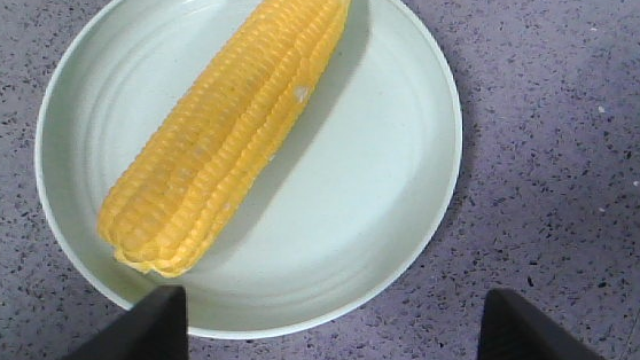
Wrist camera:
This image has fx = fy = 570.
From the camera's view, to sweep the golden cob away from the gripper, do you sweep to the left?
Yes
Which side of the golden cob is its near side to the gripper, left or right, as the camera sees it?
Right
